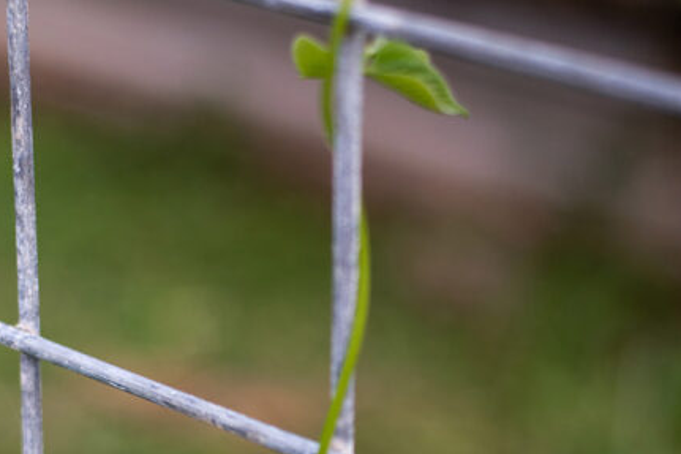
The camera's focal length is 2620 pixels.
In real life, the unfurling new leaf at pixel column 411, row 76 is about 24 mm long.
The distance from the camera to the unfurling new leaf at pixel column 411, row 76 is 551 mm.
